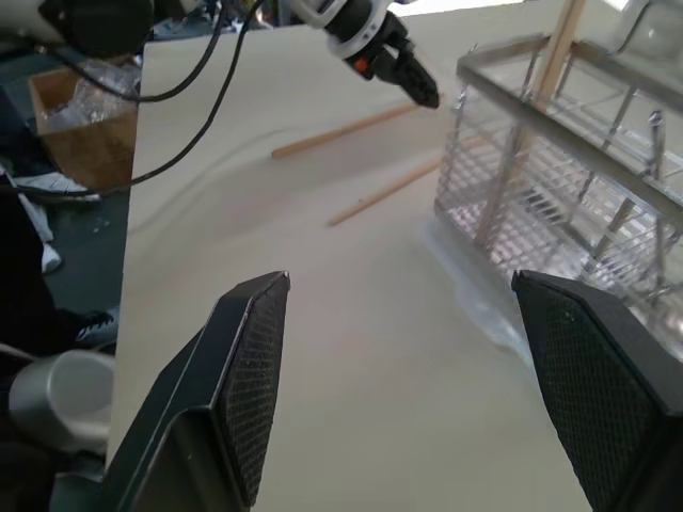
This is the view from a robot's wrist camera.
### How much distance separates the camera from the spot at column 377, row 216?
373 mm

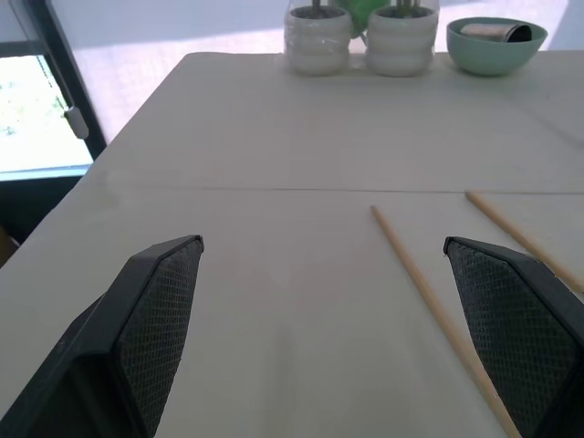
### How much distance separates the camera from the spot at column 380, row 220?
299 mm

